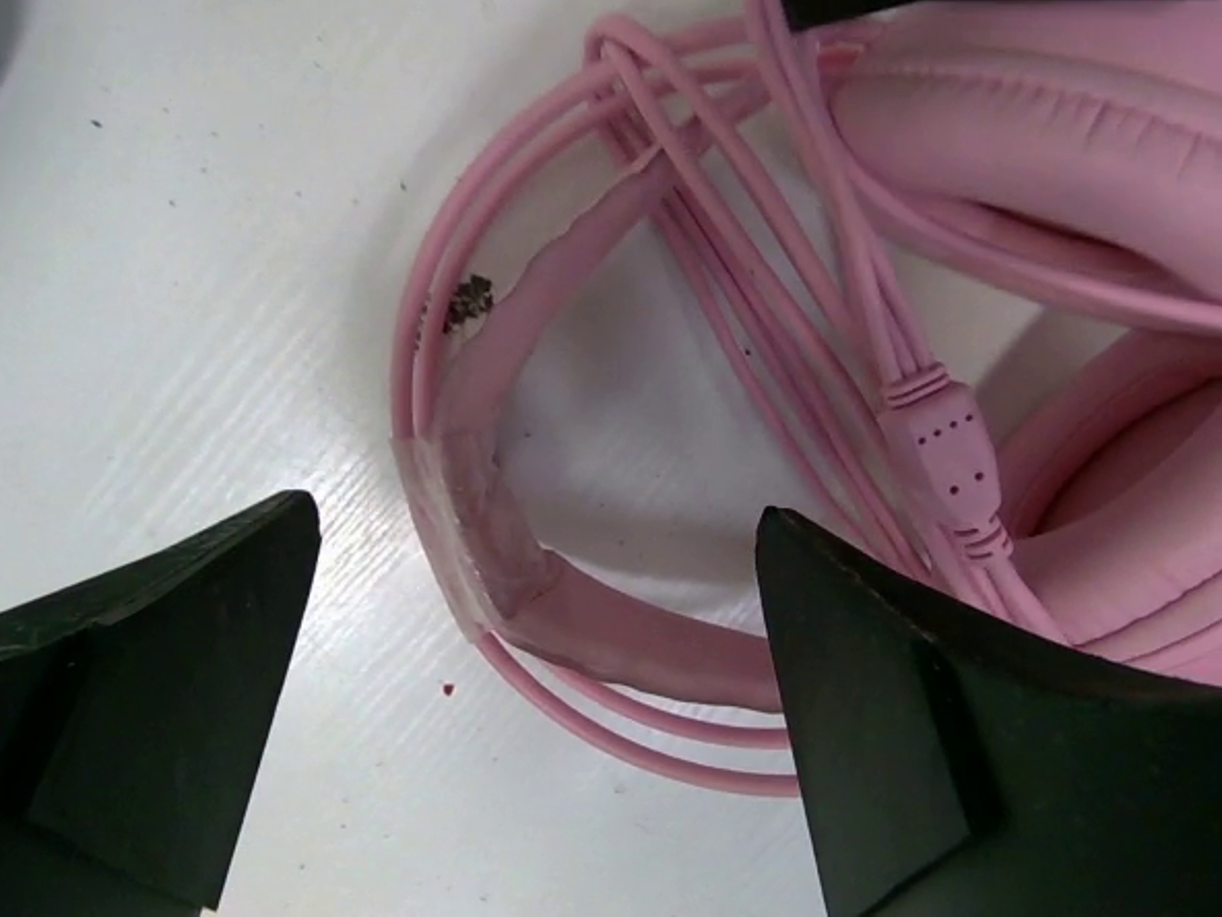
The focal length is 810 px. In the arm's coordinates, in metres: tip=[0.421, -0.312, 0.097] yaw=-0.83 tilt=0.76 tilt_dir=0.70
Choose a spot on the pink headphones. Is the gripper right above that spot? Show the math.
Pink headphones: at (1035, 143)
Spot straight below the gripper: (532, 453)
Error right in the image ≈ 0.082 m
Error up in the image ≈ 0.066 m
Image right, in the arm's axes = (cos(yaw), sin(yaw)) = (cos(-0.83), sin(-0.83)) = (0.675, -0.738)
Image up, in the arm's axes = (-sin(yaw), cos(yaw)) = (0.738, 0.675)
Move = error right × image right + error up × image up = 0.082 × (0.675, -0.738) + 0.066 × (0.738, 0.675) = (0.104, -0.016) m
New position = tip + move = (0.421, -0.312) + (0.104, -0.016) = (0.525, -0.328) m
Distance to move = √(0.104² + (-0.016)²) = 0.105 m
Lined up (within 0.02 m)? 0.105 ≥ 0.02, so no
